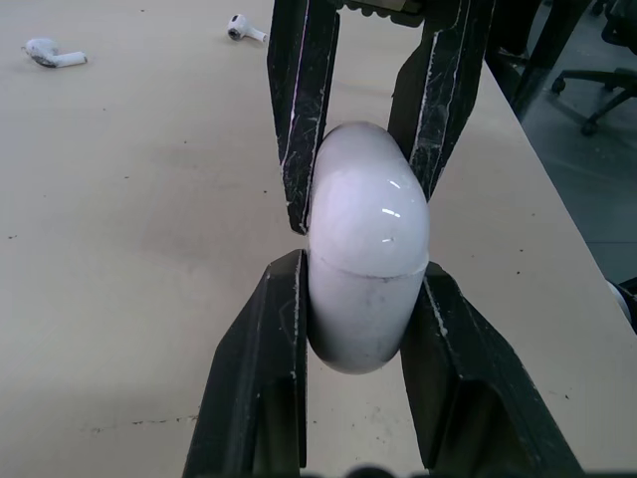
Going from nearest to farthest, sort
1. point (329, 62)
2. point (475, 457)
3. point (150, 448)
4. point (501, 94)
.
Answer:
point (475, 457)
point (329, 62)
point (150, 448)
point (501, 94)

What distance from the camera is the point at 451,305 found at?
0.067 m

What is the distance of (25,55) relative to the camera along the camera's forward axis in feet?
0.747

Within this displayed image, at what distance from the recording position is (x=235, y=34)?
271 mm

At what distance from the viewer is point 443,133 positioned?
89 mm

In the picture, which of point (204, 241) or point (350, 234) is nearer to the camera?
point (350, 234)

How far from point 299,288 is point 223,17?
291mm

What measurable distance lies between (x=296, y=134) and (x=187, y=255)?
0.286 feet

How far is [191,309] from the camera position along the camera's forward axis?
0.139 metres

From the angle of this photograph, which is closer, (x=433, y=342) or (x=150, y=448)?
(x=433, y=342)

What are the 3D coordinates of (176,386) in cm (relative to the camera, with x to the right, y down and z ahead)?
(-4.5, 4.6, 12.1)

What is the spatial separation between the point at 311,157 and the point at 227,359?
0.046 meters

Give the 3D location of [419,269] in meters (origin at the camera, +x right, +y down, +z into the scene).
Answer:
(0.017, 0.005, 0.068)

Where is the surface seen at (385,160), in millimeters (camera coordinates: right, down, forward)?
(12, -14, 72)

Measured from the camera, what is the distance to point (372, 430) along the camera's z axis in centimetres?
12.0

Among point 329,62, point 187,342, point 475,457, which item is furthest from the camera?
point 187,342

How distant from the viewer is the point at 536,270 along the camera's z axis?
0.560 ft

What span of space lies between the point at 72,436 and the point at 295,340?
0.300ft

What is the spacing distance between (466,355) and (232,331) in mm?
38

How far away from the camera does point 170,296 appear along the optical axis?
141 mm

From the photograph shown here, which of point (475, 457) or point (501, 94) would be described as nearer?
point (475, 457)

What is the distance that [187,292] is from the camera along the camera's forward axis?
0.470ft

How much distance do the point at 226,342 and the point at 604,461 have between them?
0.129m
